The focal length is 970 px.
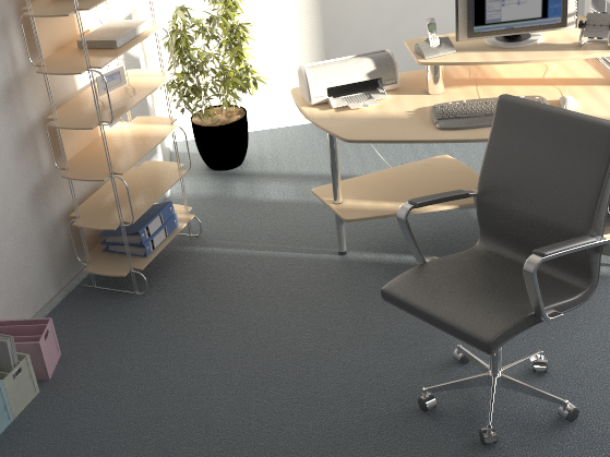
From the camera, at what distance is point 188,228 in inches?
201

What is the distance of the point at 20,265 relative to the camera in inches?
169

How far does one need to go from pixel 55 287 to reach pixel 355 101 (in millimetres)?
1663

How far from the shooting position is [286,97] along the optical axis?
613 cm

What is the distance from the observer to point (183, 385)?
153 inches

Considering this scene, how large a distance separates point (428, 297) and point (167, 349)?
4.34ft

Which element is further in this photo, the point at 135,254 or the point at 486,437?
the point at 135,254

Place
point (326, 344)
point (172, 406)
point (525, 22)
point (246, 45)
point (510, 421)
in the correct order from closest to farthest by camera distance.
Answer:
point (510, 421), point (172, 406), point (326, 344), point (525, 22), point (246, 45)

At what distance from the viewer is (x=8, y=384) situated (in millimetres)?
3738

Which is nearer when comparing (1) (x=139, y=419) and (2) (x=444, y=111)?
(1) (x=139, y=419)

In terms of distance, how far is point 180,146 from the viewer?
19.9ft

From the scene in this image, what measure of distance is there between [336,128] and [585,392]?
4.82ft

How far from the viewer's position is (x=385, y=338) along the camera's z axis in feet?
13.3

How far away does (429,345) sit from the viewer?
400 centimetres

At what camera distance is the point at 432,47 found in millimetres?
4407

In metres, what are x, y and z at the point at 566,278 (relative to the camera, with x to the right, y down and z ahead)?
(0.89, 0.17, 3.42)

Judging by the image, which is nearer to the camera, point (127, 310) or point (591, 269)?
point (591, 269)

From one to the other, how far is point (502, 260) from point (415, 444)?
74 cm

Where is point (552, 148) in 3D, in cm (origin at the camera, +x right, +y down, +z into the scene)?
(83, -27, 335)

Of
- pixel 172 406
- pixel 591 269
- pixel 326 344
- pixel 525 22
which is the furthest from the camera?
pixel 525 22

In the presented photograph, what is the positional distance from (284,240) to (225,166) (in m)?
0.95

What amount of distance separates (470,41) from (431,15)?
153 cm

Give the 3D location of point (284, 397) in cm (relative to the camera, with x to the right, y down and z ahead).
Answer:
(-8, 66, 378)
